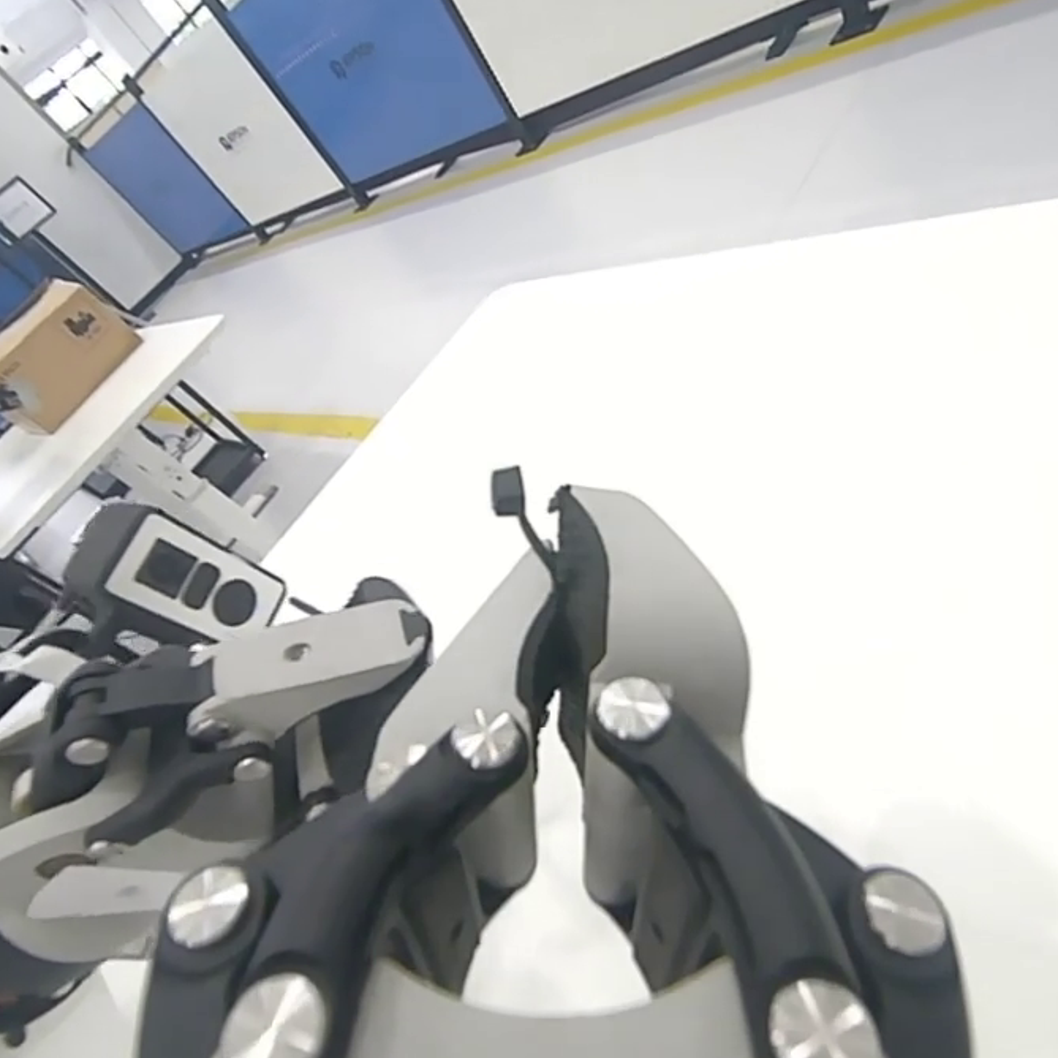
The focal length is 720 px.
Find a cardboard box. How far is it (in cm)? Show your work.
Position in the image: (67, 342)
Edge pixels: (15, 319), (89, 393)
Size in pixels = √((89 − 15)² + (393 − 319)²) = 105 px
Real size ≈ 23.2 cm
Depth = focal length × real size ÷ size in pixels = 720 × 23.2 ÷ 105 = 159.1 cm
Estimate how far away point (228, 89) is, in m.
3.610
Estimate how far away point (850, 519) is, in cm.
32.2
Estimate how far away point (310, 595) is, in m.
0.522
